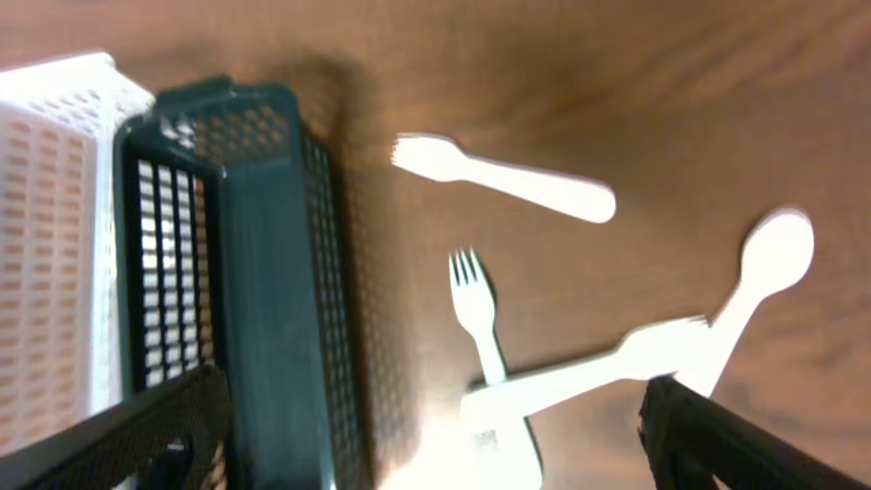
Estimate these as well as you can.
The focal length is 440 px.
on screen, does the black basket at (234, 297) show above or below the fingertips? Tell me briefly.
The black basket at (234, 297) appears above the fingertips in the photo.
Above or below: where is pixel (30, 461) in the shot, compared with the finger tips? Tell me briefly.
Pixel (30, 461) appears below the finger tips in the shot.
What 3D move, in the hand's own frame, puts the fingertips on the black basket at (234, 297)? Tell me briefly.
It's 15.4 cm left, 10.9 cm down and 22.1 cm forward.
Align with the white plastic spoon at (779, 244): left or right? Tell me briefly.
Right, that's it.
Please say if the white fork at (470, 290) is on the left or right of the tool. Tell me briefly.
The white fork at (470, 290)? right.
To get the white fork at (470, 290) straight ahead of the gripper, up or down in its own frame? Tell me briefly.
Shift down.
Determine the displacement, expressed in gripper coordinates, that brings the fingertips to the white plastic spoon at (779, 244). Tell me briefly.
You'd move 21.2 cm right, 4.1 cm down and 17.3 cm forward.
